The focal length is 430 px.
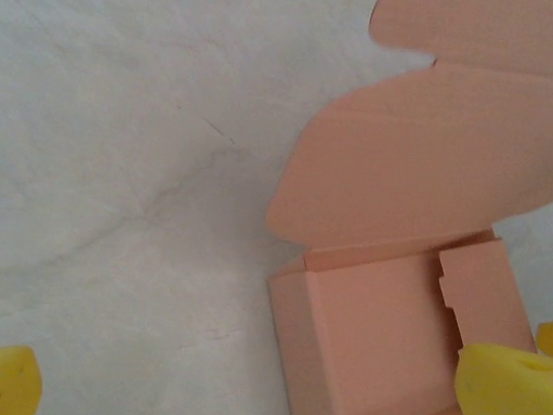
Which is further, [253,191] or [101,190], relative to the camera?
[253,191]

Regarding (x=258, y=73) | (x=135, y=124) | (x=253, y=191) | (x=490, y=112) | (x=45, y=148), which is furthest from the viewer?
(x=258, y=73)

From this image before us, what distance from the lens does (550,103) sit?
0.184 m

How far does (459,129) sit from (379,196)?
0.042 m

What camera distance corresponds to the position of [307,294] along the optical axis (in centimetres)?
20.3

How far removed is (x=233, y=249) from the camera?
0.758 feet

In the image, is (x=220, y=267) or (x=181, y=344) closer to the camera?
(x=181, y=344)

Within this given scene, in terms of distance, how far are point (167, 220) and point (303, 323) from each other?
0.086m

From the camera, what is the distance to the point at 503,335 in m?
0.265

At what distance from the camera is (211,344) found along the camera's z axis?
21.2 centimetres

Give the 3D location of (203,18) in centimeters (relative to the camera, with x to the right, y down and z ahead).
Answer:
(-4.5, -11.7, 26.1)

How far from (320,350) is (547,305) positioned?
252 millimetres

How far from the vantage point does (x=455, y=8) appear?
0.127 meters

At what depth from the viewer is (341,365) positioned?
0.808 ft

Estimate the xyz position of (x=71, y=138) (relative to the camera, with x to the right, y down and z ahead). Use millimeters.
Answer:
(-102, -34, 203)

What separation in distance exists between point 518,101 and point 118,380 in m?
0.206

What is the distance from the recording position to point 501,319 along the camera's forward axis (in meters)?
0.267

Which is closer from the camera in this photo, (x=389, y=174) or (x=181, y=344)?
(x=389, y=174)

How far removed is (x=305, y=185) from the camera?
0.165 m

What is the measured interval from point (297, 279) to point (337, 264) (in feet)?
0.160

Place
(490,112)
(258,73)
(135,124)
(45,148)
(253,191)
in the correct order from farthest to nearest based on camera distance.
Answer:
(258,73)
(253,191)
(135,124)
(45,148)
(490,112)

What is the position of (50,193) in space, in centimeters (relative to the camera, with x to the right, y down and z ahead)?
(-10.7, -0.7, 19.2)

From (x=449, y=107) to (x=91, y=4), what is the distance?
194mm
